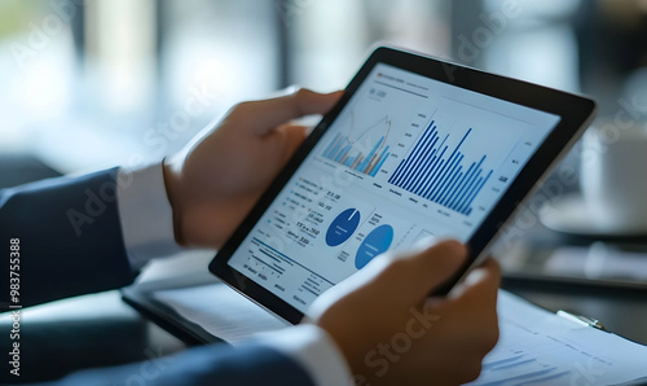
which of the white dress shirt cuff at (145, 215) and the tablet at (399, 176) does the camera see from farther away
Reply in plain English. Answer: In this photo, of the white dress shirt cuff at (145, 215) and the tablet at (399, 176), the more distant one is the white dress shirt cuff.
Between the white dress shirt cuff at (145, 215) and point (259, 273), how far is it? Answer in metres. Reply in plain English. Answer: The real-world distance between point (259, 273) and the white dress shirt cuff at (145, 215) is approximately 0.135 m.
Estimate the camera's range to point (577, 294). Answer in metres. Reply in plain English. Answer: The range from the camera to point (577, 294) is 0.813 m.
